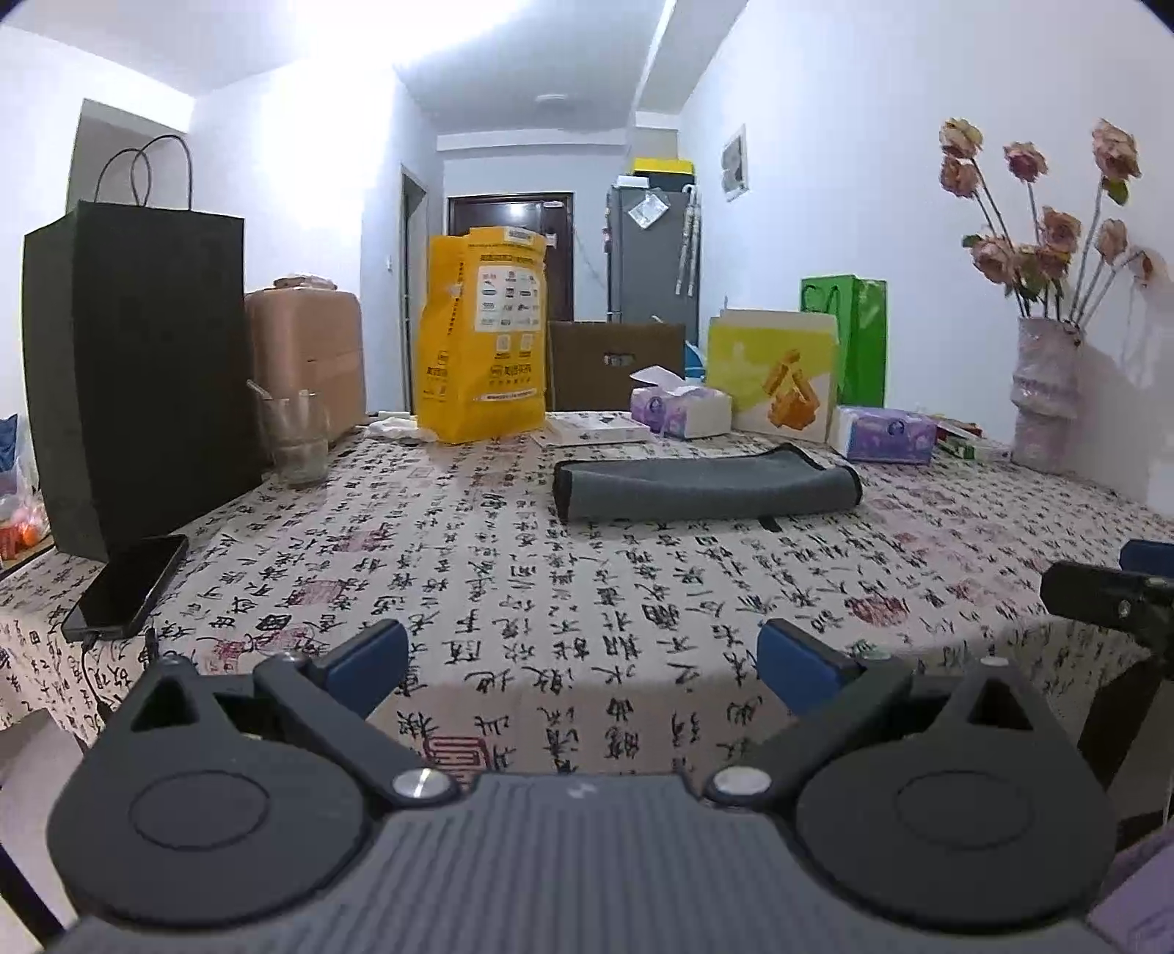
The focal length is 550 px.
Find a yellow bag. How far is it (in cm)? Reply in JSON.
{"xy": [483, 323], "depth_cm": 71.2}
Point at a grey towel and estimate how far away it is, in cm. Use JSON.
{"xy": [780, 481], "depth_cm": 50.0}
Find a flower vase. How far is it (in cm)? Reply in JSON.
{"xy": [1045, 392], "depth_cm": 59.2}
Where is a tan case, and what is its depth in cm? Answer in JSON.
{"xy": [307, 332], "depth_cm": 61.6}
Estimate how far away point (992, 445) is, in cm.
71.9
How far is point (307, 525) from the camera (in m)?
0.451
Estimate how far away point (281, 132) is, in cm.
234.8
